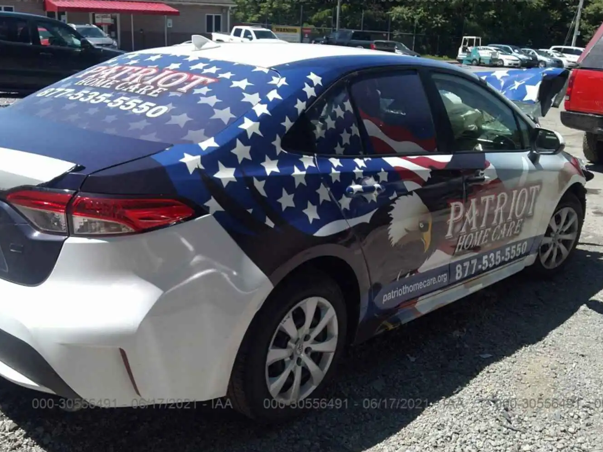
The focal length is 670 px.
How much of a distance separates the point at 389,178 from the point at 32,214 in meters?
1.70

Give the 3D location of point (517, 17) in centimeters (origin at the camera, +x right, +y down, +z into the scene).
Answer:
(1868, -1815, 6019)

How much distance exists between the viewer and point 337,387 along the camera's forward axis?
3560 millimetres

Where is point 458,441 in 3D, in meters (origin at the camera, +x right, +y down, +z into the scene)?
(0.73, 1.01, 3.19)

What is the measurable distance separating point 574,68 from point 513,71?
8.68 feet

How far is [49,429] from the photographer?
116 inches

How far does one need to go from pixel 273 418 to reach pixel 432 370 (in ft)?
3.87

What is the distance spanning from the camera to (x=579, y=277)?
5.52m

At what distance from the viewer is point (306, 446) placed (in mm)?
3031

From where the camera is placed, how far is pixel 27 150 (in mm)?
2586

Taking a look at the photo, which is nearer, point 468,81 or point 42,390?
point 42,390

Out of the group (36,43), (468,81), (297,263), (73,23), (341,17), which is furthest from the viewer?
(341,17)

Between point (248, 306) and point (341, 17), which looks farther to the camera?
point (341, 17)

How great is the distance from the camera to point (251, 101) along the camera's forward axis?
2946 mm

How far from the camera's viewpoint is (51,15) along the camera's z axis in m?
41.3

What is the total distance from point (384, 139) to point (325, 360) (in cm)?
115

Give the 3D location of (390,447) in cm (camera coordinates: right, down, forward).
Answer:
(41, 101, 309)

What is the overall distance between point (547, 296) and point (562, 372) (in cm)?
120

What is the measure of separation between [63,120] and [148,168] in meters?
0.78

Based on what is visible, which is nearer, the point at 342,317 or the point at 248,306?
the point at 248,306

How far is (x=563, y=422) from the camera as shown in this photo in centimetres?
344

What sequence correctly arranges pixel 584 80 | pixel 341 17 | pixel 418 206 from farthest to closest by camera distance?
pixel 341 17 > pixel 584 80 > pixel 418 206

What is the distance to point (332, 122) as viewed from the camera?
3186 millimetres
